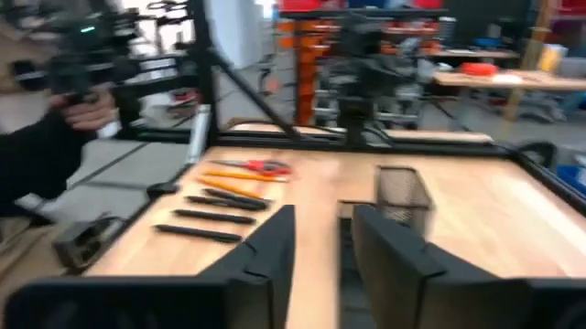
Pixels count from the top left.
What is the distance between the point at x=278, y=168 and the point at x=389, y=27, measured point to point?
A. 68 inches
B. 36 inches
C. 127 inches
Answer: A. 68 inches
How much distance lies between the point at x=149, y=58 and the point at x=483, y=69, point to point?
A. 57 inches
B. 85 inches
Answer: B. 85 inches
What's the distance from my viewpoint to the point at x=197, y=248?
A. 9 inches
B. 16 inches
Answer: B. 16 inches
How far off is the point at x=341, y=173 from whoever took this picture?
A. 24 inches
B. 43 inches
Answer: A. 24 inches
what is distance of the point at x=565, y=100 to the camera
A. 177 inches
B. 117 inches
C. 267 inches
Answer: B. 117 inches
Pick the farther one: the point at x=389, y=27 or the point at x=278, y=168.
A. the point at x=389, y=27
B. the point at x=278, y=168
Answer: A. the point at x=389, y=27
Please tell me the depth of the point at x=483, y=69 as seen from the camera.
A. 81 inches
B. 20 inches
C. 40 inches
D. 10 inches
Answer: A. 81 inches
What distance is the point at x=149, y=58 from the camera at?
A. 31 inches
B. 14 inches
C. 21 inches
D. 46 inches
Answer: A. 31 inches
